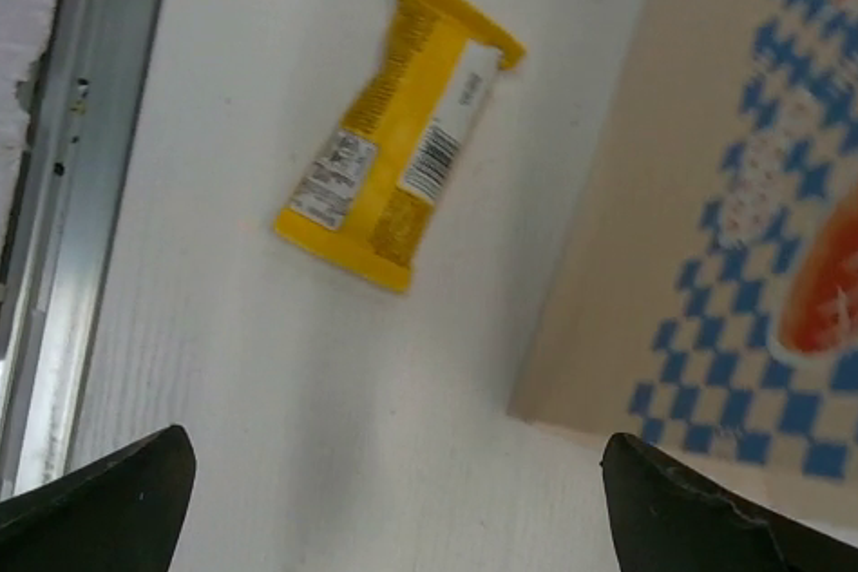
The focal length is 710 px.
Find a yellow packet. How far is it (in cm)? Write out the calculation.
Position in the image: (359, 210)
Opposite edges: (336, 263), (470, 4)
Apparent size = sqrt((470 - 336)^2 + (263 - 4)^2) = 292 px
Physical size: about 13.1 cm
Distance = focal length * physical size / apparent size = 710 * 13.1 / 292 = 31.9 cm
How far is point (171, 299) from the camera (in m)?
0.312
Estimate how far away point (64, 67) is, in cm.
30.8
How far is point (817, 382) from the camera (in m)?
0.172
